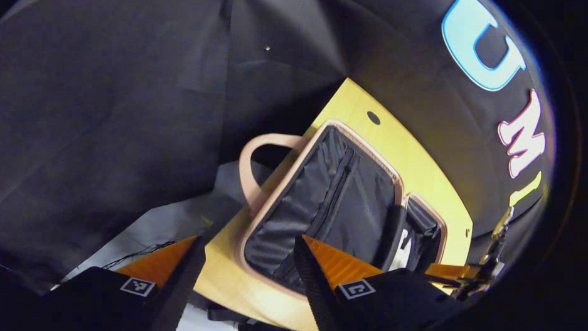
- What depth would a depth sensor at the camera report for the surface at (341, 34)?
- 0.480 meters
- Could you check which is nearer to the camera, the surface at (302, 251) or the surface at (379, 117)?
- The surface at (302, 251)
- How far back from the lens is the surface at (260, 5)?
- 0.341 meters
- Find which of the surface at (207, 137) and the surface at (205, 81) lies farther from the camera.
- The surface at (207, 137)
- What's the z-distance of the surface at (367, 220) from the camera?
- 0.344 meters
